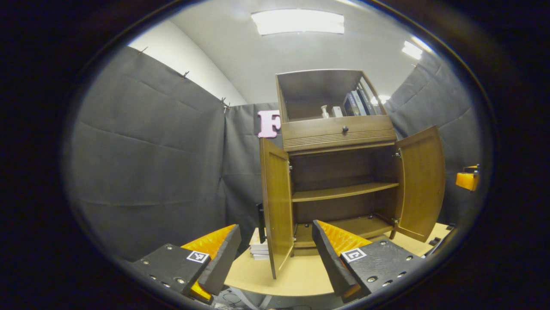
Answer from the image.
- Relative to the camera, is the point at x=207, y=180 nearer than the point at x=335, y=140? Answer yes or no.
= no
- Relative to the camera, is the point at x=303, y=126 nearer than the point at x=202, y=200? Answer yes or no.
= yes
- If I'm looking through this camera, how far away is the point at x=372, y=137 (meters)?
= 0.518
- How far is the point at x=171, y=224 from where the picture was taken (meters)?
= 0.548
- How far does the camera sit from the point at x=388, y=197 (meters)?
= 0.554
